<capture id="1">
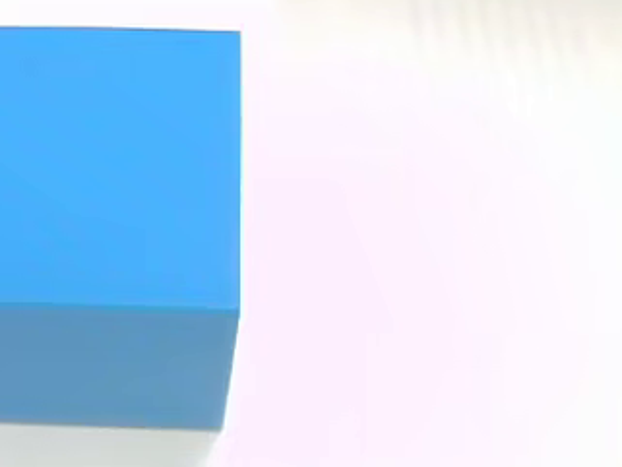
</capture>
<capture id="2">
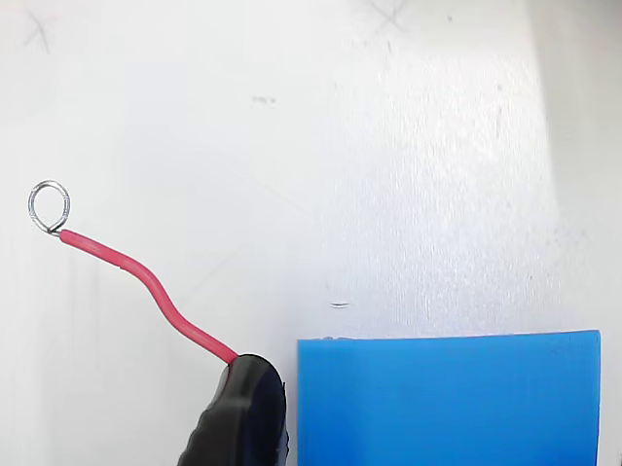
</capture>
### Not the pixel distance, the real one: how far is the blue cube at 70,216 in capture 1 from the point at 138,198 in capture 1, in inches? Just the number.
0.4

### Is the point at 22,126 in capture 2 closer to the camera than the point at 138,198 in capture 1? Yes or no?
Yes.

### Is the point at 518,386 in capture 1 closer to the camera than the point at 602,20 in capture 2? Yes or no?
No.

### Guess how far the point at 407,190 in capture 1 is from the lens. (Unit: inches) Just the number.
11.1

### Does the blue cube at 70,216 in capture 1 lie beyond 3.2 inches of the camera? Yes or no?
Yes.

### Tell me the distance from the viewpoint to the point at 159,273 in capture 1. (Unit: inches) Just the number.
8.0

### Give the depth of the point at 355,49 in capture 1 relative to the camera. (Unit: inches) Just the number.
11.8

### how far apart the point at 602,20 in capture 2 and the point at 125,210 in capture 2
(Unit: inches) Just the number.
5.7

